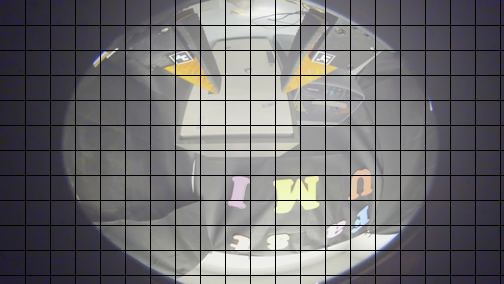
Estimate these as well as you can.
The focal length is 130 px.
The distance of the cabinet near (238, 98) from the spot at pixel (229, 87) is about 6.3 cm.
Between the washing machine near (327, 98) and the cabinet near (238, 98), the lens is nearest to the cabinet.
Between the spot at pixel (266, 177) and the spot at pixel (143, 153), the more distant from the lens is the spot at pixel (266, 177).
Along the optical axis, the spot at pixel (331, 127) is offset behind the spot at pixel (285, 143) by 60.4 cm.
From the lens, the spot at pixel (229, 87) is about 37.5 cm away.
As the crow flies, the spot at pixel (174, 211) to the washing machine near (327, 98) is 103.2 cm.
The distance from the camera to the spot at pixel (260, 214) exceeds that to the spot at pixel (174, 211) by 30.3 cm.
